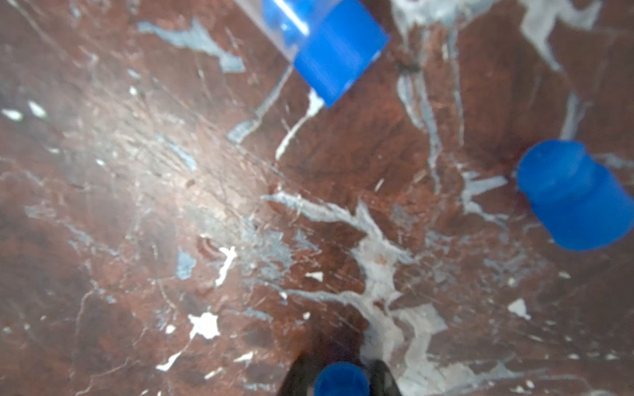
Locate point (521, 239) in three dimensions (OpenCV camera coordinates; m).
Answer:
(0.055, 0.010, 0.074)

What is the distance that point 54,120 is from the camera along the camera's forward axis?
0.072 m

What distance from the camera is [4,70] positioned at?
6.9cm

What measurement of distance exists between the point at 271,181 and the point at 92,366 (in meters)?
0.088

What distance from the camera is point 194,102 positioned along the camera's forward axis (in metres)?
0.068

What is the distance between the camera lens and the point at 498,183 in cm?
7.0

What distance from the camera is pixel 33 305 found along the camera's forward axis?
9.2 cm

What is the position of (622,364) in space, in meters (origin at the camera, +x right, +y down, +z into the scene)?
(0.100, 0.051, 0.087)

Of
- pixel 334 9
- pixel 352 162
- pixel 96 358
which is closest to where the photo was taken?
pixel 334 9

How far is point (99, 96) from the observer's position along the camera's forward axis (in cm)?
6.9

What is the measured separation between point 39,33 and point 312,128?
59 millimetres

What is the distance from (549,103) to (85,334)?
0.142 meters

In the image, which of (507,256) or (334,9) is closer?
(334,9)

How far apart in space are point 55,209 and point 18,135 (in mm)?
18

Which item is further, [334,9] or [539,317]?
[539,317]

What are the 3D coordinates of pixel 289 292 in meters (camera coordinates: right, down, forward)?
(-0.008, 0.026, 0.085)

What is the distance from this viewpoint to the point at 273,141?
0.230ft

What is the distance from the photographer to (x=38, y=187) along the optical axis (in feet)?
0.256

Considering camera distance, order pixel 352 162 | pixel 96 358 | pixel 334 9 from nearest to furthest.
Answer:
pixel 334 9
pixel 352 162
pixel 96 358

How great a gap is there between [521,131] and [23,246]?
132 mm

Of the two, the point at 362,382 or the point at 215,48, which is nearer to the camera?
the point at 215,48

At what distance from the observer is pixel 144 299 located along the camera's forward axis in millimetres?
89

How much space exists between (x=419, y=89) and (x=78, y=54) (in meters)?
0.074
